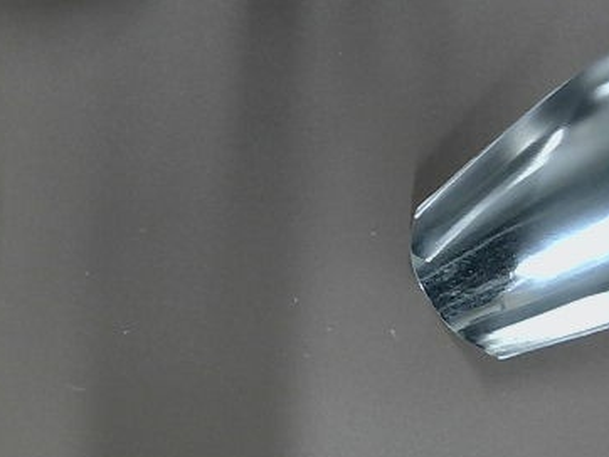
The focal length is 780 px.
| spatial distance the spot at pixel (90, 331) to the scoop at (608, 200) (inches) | 9 |
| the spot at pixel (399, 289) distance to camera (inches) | 13 |
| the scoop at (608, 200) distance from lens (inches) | 12 |
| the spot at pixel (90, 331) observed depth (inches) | 13 |
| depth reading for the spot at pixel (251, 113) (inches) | 13 |
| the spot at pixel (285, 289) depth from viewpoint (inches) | 13 |
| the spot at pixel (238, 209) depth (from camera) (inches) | 13 |
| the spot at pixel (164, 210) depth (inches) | 13 |
